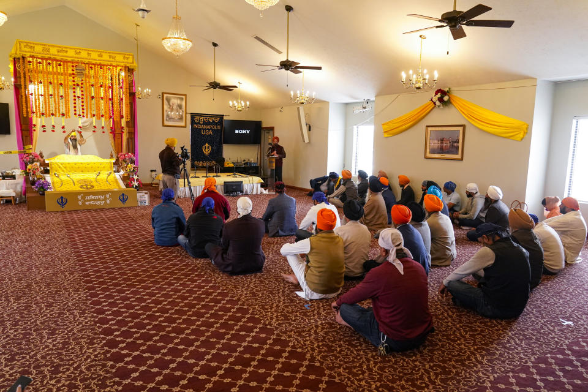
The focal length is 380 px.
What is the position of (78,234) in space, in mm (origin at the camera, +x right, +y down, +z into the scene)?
(-3328, 590, 5902)

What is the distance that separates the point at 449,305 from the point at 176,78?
37.5ft

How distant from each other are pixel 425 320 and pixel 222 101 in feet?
39.5

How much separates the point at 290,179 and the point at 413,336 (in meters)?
10.4

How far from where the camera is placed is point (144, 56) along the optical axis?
1196 cm

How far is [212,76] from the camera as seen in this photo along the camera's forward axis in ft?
40.2

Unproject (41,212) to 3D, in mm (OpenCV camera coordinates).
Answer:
(-4974, 332, 7539)

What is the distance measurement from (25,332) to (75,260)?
184cm

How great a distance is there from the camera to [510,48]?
5762 mm

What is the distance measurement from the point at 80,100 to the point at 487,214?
34.3ft

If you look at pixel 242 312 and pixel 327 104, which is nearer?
pixel 242 312

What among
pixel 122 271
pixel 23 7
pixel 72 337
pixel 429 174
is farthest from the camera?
pixel 23 7

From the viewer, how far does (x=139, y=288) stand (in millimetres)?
3828

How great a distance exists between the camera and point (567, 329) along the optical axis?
3178 mm

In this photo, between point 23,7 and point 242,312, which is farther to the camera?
point 23,7

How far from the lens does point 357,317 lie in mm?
2850

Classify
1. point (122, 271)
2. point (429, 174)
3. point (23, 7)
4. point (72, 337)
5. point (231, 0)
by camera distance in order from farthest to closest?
point (23, 7), point (429, 174), point (231, 0), point (122, 271), point (72, 337)

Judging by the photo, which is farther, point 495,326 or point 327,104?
point 327,104

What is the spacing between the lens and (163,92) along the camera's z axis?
12328mm

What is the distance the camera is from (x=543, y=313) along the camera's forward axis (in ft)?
11.3

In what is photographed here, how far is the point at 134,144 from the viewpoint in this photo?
10.4 meters

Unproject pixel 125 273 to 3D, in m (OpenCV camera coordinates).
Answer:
(-1.87, 0.86, 4.25)

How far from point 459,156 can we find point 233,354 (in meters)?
6.51
